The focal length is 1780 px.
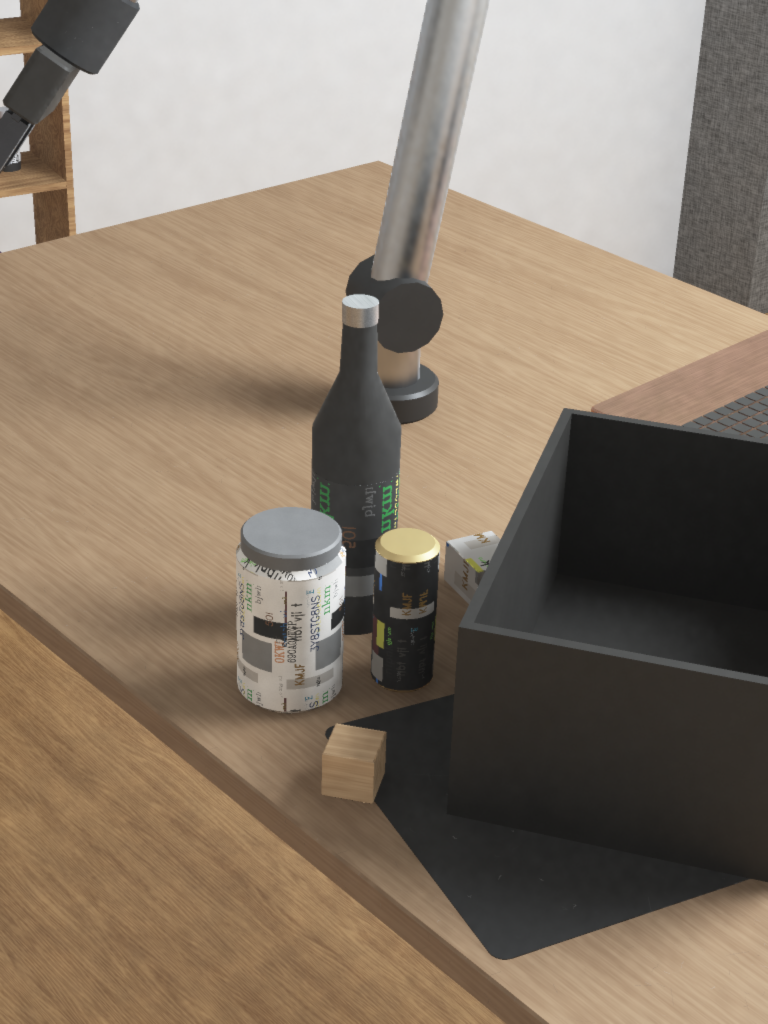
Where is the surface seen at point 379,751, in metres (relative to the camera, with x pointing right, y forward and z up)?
(-0.003, 1.359, -0.183)

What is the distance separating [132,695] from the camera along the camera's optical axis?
1.49 metres

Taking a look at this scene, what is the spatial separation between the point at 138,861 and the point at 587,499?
4.353ft

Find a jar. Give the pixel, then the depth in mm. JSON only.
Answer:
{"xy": [290, 609], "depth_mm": 1407}

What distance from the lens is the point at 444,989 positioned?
8.141ft

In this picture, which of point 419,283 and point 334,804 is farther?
point 419,283

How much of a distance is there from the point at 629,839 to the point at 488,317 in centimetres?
100.8

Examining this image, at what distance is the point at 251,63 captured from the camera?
3.84m

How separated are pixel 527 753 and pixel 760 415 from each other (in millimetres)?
770

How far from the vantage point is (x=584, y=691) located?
126.8cm

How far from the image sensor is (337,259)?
7.725 feet

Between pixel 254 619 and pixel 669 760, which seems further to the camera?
pixel 254 619

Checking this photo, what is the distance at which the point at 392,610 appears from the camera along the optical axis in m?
1.45

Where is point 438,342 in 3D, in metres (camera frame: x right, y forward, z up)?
(0.065, 2.129, 0.203)

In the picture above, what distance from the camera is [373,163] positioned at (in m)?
2.71

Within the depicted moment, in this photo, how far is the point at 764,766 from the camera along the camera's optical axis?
125.4 centimetres

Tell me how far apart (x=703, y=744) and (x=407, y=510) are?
57.2 centimetres

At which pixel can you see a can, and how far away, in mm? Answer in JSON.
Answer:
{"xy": [404, 609], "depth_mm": 1449}

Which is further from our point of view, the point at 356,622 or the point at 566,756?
the point at 356,622
